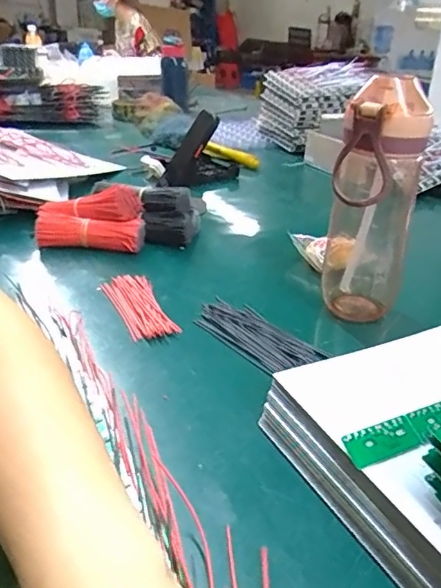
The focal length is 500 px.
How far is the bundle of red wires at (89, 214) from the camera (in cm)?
60.1
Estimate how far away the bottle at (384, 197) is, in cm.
45.0
